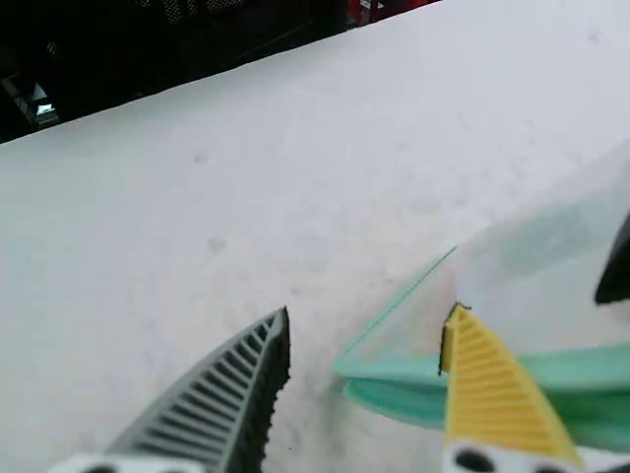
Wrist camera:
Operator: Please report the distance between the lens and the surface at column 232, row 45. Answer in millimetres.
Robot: Somewhere near 608 mm.
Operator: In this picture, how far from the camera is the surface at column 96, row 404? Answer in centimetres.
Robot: 25.3 cm or so.
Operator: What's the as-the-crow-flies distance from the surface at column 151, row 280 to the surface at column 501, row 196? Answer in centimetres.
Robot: I get 25.9 cm.
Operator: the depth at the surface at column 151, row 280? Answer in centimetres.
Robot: Looks like 30.5 cm.
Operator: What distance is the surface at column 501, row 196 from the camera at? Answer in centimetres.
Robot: 33.1 cm.
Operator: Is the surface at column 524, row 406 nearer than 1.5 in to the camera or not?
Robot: no
